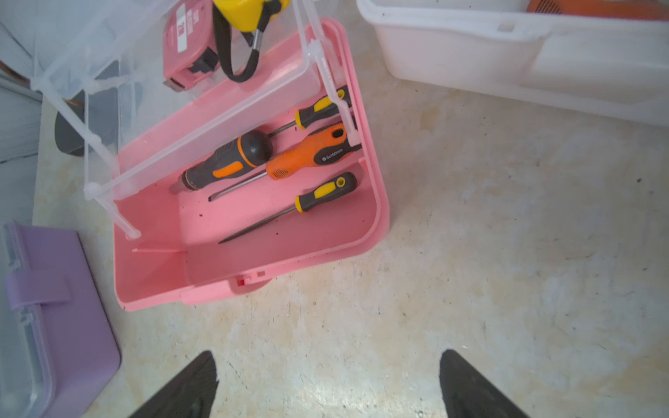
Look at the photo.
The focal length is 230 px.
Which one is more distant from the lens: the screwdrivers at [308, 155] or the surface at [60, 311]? The surface at [60, 311]
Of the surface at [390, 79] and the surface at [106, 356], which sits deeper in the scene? The surface at [106, 356]
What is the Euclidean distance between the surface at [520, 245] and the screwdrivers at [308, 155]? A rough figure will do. 17 cm
